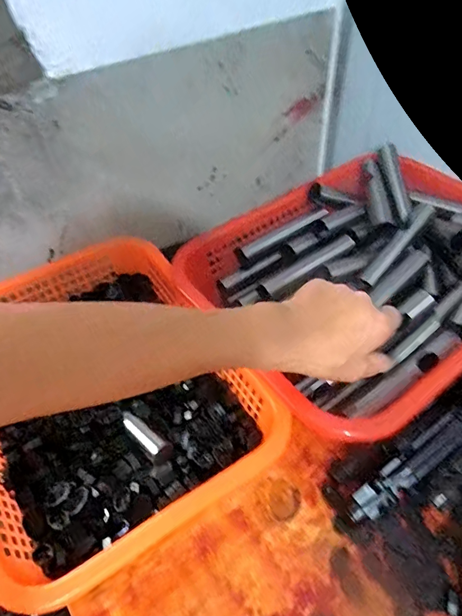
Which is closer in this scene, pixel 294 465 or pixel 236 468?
pixel 236 468

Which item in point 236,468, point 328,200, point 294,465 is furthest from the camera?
point 328,200

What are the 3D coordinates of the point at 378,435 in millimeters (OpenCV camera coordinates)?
(120, 103, 342)

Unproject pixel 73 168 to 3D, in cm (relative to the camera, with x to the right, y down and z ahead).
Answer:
(-18.1, -16.1, 48.7)

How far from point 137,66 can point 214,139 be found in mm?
137

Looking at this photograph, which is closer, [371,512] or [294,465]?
[371,512]

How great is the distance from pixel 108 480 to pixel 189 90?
44.1 cm

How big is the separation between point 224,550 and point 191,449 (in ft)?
0.294

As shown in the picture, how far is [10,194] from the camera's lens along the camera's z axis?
0.467m

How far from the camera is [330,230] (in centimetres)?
53.0

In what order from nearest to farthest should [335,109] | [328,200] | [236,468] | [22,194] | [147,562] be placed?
[236,468] → [147,562] → [22,194] → [328,200] → [335,109]

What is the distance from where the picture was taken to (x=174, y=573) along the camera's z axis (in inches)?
14.16

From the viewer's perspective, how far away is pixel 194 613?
0.340m

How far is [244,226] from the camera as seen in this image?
517 millimetres

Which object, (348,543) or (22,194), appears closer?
(348,543)

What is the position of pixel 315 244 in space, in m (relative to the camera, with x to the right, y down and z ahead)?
(0.104, -0.078, 0.521)

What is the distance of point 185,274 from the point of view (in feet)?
1.655

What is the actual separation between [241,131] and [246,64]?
84 millimetres

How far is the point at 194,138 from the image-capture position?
552 millimetres

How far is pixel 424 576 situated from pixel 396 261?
0.308 meters

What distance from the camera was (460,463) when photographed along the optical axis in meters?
0.367

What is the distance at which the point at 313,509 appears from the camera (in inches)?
15.31

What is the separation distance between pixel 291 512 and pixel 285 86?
1.755 ft
